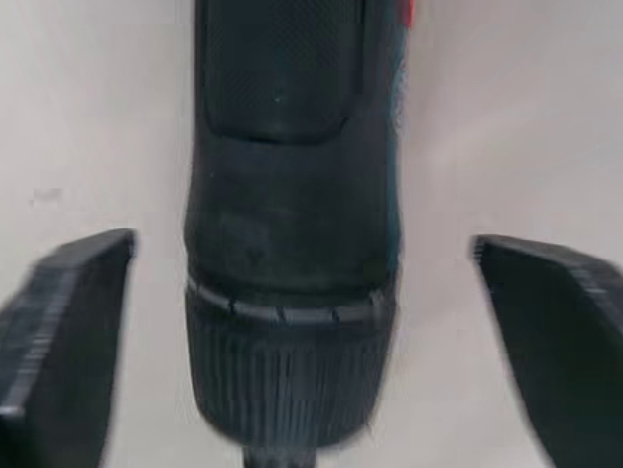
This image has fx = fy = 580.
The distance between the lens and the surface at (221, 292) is 95 mm.
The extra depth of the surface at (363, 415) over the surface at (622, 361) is 34 mm.
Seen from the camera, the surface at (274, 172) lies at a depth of 88 mm.
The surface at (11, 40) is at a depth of 107 mm.
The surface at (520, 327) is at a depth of 94 mm.
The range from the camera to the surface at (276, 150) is 87 mm.
